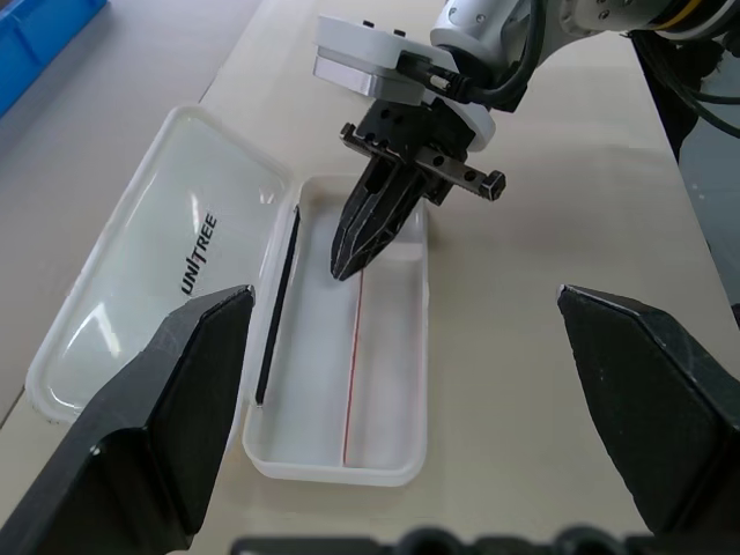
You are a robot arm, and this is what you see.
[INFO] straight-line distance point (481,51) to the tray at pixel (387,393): 7.3 in.
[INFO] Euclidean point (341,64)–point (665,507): 7.8 in.
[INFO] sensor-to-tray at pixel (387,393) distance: 9.3 in.
